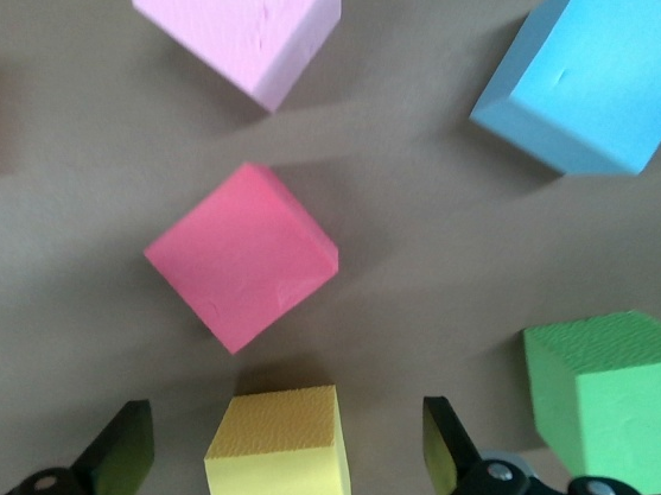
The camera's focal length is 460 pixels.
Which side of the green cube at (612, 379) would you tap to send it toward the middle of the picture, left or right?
right
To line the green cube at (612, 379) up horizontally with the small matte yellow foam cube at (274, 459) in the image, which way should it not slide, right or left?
right
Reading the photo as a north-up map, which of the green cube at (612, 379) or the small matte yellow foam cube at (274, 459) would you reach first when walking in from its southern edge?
the small matte yellow foam cube
